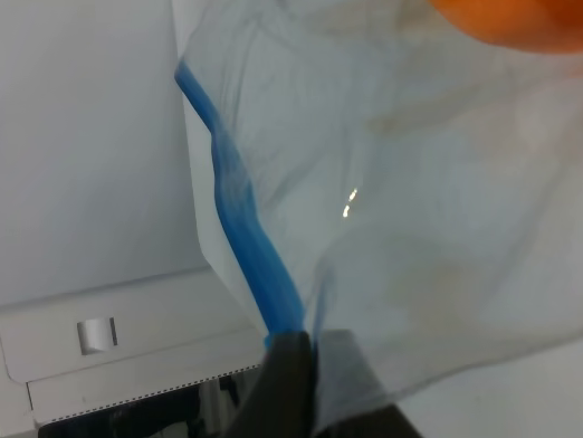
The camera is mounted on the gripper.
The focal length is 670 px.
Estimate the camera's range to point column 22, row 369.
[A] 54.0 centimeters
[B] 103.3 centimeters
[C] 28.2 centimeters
B
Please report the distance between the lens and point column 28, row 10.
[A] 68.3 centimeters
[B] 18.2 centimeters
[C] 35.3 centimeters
A
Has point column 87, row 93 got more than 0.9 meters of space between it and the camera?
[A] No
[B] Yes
A
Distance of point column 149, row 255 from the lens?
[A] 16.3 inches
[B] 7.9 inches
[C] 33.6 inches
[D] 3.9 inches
C
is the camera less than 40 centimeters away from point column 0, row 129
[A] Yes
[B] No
B
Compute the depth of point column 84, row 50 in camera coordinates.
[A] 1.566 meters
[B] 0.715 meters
B
